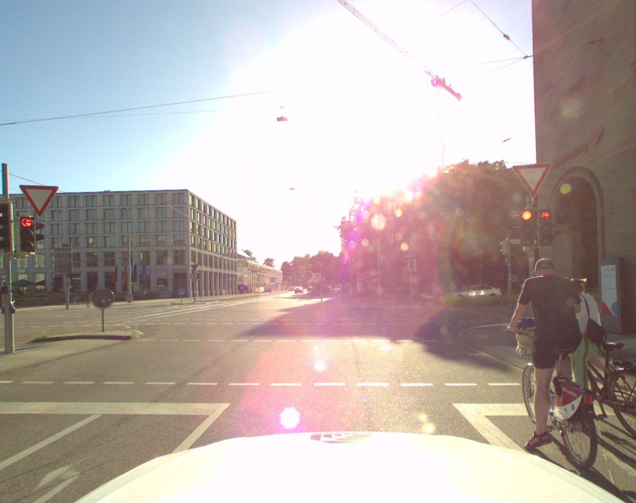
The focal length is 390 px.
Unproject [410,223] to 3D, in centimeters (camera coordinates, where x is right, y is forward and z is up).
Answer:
(1121, 4655, 323)

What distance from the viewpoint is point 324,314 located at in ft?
69.8

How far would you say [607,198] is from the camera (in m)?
10.5

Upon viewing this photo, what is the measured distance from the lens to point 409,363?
7.75 meters

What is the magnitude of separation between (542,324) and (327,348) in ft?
21.6

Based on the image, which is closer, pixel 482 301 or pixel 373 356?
pixel 373 356

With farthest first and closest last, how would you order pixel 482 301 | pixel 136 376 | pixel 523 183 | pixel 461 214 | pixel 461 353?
1. pixel 461 214
2. pixel 482 301
3. pixel 461 353
4. pixel 523 183
5. pixel 136 376

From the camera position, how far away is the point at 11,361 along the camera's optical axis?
8398 mm

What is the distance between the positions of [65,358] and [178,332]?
4.88 m

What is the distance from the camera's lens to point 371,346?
9.90 meters

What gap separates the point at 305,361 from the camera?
26.3 feet

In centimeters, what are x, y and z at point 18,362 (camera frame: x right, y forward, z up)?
(-628, 826, -231)

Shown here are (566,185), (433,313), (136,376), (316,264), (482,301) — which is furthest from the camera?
(316,264)

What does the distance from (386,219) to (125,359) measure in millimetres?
41249

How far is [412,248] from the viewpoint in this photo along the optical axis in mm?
42508

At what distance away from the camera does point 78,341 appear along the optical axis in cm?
1107

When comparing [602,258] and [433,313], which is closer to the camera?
[602,258]

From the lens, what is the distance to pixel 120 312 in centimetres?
2786

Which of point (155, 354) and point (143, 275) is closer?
point (155, 354)

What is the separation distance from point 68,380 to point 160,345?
3.81 m

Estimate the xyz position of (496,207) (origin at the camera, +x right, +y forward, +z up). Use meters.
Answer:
(20.05, 42.99, 4.81)

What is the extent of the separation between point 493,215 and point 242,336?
37663mm

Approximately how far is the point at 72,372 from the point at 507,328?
749 cm
